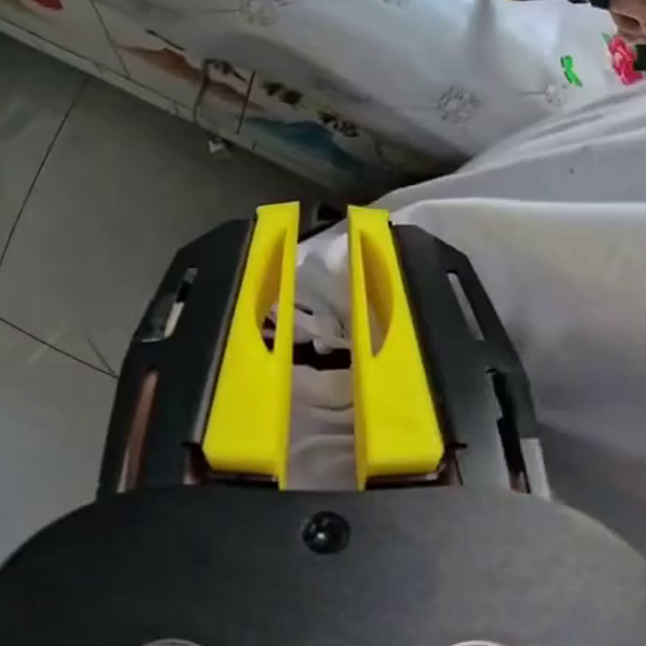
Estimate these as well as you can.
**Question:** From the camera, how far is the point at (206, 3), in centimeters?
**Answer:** 25.4 centimeters

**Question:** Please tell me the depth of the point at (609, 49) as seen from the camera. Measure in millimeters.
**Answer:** 303 millimeters

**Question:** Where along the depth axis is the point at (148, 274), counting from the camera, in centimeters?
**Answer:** 105.7 centimeters

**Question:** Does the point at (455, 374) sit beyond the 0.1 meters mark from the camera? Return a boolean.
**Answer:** False

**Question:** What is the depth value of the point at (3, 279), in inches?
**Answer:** 38.0 inches

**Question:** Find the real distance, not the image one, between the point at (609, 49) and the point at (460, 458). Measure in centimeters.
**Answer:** 46.7 centimeters

